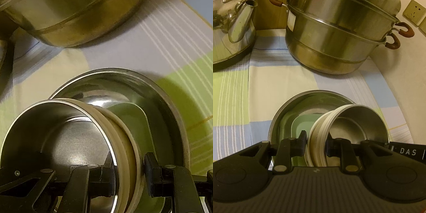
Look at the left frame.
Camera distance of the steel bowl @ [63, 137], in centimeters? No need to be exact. about 18 cm
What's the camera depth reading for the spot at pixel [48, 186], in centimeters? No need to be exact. about 8 cm
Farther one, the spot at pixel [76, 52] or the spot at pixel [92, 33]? the spot at pixel [76, 52]
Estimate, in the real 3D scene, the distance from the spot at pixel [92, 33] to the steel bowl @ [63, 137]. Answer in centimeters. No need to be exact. about 17 cm
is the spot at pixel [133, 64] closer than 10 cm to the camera no
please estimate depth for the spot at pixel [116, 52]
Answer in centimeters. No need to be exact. about 30 cm
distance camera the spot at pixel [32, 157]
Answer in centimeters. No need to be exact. about 17 cm
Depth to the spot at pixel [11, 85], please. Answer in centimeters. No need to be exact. about 42 cm
